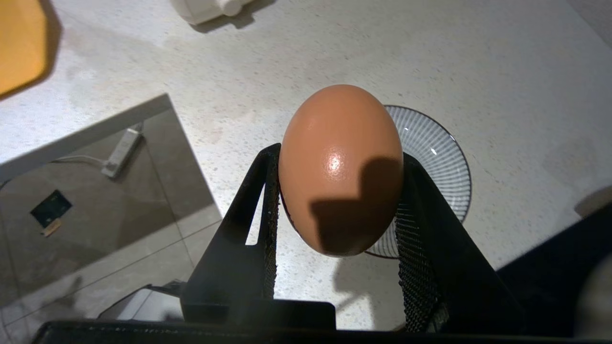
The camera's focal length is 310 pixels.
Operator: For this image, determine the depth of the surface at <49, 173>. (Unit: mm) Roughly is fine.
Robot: 1253
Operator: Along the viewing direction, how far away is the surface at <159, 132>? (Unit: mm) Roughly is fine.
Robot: 1302
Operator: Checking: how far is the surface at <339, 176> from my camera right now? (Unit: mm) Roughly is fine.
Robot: 88
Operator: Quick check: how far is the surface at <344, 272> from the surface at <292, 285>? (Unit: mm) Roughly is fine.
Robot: 60
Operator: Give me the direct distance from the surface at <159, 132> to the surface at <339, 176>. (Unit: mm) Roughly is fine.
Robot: 1380
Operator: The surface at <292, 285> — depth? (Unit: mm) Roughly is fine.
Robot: 349
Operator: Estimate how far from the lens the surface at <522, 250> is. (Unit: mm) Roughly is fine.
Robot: 361
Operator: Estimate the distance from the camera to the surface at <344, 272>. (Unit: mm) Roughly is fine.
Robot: 354
